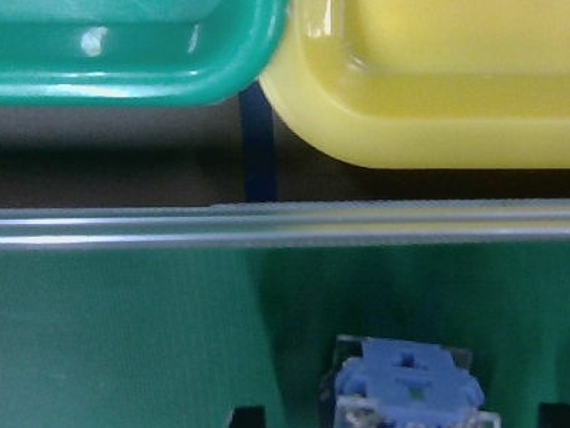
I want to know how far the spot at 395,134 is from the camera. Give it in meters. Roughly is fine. approximately 0.18 m
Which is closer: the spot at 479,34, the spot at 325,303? the spot at 325,303
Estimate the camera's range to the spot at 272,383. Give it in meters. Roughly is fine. approximately 0.15 m
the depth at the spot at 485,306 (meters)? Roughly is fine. approximately 0.15 m
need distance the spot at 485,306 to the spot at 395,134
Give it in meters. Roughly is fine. approximately 0.06 m
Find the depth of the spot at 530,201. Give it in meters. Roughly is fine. approximately 0.16 m
